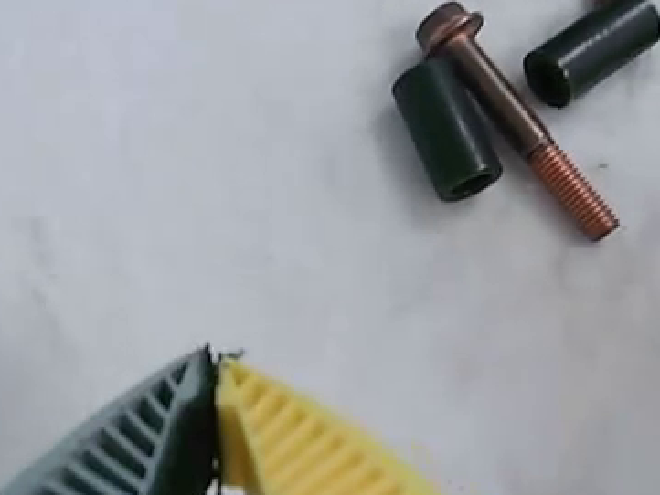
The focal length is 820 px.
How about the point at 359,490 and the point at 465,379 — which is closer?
the point at 359,490

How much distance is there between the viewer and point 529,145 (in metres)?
0.22

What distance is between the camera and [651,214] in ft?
0.73

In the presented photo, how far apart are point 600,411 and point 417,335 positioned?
46mm

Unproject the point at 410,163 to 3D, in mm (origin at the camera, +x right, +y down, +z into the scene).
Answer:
(22, -23, 225)

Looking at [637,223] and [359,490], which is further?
[637,223]

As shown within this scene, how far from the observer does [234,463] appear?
0.12m

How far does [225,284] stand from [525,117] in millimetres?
90

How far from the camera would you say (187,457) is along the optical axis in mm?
111

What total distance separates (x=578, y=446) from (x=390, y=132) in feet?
0.30

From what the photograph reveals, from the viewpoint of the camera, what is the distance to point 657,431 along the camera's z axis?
20.4cm

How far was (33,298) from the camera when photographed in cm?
20.9

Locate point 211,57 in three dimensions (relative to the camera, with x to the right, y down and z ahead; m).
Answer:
(-0.034, -0.055, 0.234)

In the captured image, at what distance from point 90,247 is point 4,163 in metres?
0.04

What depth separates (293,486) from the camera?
0.10 meters

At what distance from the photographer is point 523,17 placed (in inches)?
9.48

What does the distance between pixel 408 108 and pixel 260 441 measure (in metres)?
0.13

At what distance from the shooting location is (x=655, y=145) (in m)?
0.23

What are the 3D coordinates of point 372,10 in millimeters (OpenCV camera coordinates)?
(12, -69, 240)

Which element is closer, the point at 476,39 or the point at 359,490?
the point at 359,490

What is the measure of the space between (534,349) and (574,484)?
32 millimetres
